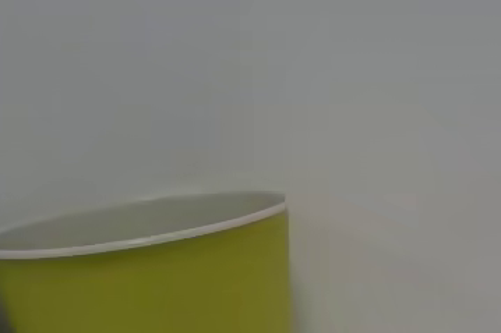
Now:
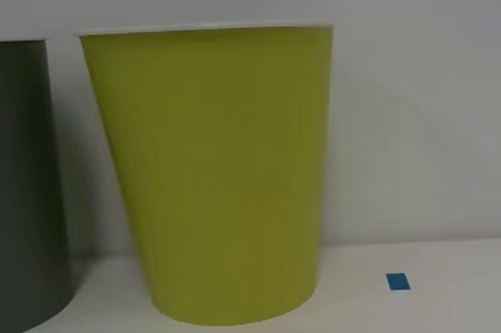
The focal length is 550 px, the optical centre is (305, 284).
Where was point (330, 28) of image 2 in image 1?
[283, 213]
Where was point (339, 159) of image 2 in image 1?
[318, 323]
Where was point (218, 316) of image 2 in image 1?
out of view
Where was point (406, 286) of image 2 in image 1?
out of view
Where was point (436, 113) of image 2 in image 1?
[422, 265]
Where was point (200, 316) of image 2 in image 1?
out of view
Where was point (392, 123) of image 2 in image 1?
[374, 279]
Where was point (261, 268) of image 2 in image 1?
out of view
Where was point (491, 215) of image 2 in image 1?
out of view
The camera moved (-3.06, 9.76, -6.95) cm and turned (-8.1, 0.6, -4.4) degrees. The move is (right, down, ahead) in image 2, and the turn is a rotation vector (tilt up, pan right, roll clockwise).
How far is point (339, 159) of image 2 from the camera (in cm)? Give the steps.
In image 1: (318, 323)
Lens distortion: small
With the camera's turn undone = (318, 323) rotated by (8.1, -0.6, 4.4) degrees = (312, 246)
Parallax in y = 246 - 159 = 87 px
Pixels from centre = 246 - 284 = -38 px
Depth = (focal length * move down - pixels from centre * move ahead) / parallax = (550 * 9.76 - (-38) * (-6.95)) / 87 = (5368 - 264.1) / 87 = 5103.9 / 87 = 58.7 cm
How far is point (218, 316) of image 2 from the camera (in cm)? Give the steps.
In image 1: out of view, so can't triangulate
Estimated depth ~ 46.0 cm
